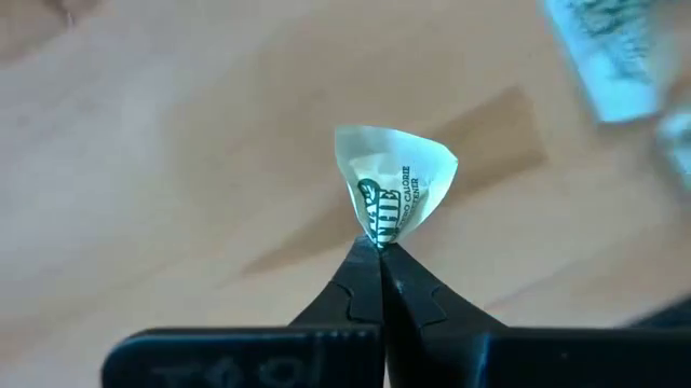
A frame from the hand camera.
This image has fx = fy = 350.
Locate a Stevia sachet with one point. (394, 193)
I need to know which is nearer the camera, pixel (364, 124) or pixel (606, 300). Pixel (364, 124) is nearer the lens.
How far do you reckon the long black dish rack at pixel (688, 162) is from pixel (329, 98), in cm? I don't see the long black dish rack anywhere in the frame.
